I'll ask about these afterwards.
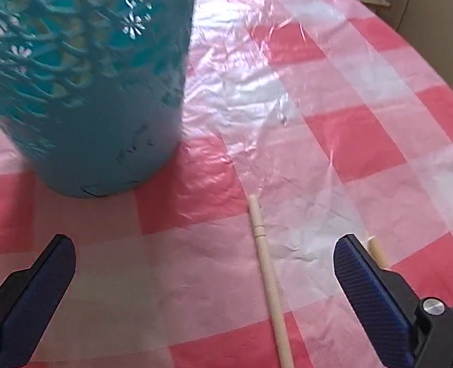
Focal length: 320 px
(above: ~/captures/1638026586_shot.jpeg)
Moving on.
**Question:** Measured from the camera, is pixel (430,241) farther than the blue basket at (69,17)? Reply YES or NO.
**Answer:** YES

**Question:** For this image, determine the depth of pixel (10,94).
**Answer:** The estimated depth of pixel (10,94) from the camera is 9.1 cm.

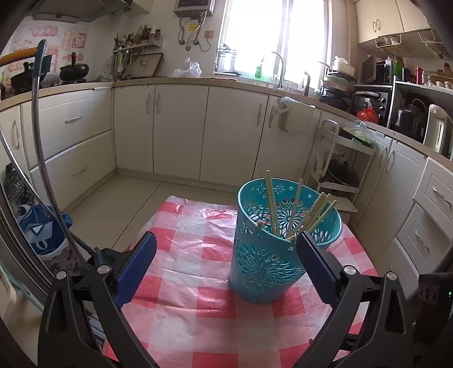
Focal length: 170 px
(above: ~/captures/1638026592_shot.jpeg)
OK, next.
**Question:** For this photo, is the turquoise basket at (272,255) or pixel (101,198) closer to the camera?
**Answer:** The nearer to the camera, of the turquoise basket at (272,255) and pixel (101,198), is the turquoise basket at (272,255).

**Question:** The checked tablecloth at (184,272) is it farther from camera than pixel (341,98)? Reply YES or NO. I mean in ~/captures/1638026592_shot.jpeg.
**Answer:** NO

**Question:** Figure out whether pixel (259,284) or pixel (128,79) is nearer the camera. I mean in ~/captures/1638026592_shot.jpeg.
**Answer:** When pixel (128,79) and pixel (259,284) are compared by distance to the camera, the closer is pixel (259,284).

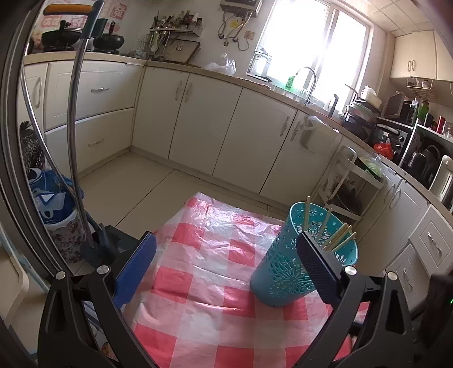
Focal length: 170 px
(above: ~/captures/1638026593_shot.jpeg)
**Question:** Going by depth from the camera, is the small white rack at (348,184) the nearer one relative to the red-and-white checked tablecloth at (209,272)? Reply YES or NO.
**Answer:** NO

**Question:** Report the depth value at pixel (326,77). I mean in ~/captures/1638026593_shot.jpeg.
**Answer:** The depth at pixel (326,77) is 127.6 cm.

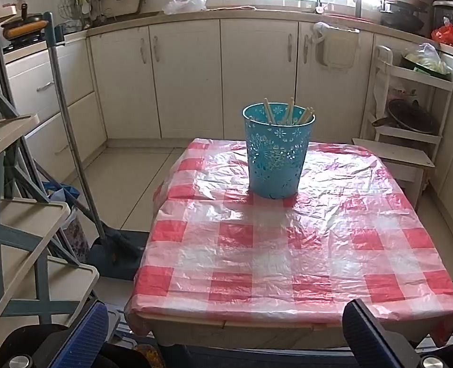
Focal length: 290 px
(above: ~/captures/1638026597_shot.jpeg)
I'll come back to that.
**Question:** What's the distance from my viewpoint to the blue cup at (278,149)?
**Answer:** The blue cup at (278,149) lies at roughly 49.9 cm from the camera.

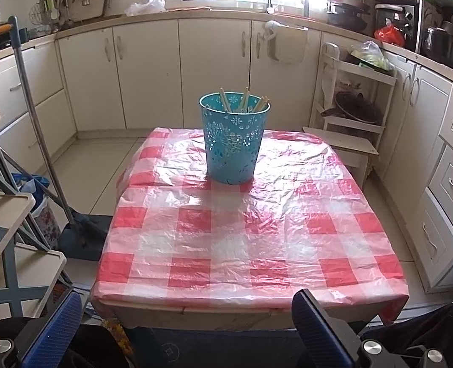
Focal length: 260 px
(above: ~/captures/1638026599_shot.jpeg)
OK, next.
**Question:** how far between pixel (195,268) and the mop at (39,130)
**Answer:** The direct distance between pixel (195,268) and the mop at (39,130) works out to 52.7 cm.

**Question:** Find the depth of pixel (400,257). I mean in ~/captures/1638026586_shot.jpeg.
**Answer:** The photo places pixel (400,257) at a depth of 15.6 cm.

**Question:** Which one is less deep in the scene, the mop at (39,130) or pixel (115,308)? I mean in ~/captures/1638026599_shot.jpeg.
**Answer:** In the depth comparison of the mop at (39,130) and pixel (115,308), the closer one is pixel (115,308).

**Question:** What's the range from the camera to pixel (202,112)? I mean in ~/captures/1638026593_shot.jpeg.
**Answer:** Pixel (202,112) is at a depth of 108.6 cm.

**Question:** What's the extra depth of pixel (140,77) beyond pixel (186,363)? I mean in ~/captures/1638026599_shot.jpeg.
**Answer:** The front-to-back separation from pixel (186,363) back to pixel (140,77) is 77.1 cm.

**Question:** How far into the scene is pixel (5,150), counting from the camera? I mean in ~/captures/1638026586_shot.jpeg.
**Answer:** In camera coordinates, pixel (5,150) has a depth of 16.8 cm.

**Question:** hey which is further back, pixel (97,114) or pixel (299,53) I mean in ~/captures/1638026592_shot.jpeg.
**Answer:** Comparing pixel (299,53) and pixel (97,114), the more distant object is pixel (299,53).

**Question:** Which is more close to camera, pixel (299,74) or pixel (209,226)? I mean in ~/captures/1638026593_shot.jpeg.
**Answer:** Between pixel (299,74) and pixel (209,226), the one that comes first in depth is pixel (209,226).

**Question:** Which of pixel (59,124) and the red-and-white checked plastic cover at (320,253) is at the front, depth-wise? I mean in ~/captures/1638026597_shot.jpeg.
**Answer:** Of pixel (59,124) and the red-and-white checked plastic cover at (320,253), the shallower in depth is the red-and-white checked plastic cover at (320,253).

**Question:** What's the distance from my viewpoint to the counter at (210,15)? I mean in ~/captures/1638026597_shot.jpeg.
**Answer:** The depth at the counter at (210,15) is 125.5 cm.

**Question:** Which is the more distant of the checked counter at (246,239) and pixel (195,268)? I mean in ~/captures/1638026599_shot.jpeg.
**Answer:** Depth comparison of the checked counter at (246,239) and pixel (195,268): the farther is the checked counter at (246,239).

